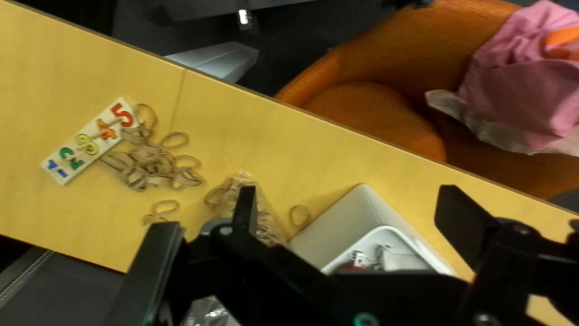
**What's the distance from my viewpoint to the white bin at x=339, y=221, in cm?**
53.7

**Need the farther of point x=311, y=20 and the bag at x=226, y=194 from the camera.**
point x=311, y=20

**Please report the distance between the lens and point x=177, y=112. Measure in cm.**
56.4

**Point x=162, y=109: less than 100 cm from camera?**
yes

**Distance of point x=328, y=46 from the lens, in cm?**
126.1

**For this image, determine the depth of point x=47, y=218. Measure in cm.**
65.1

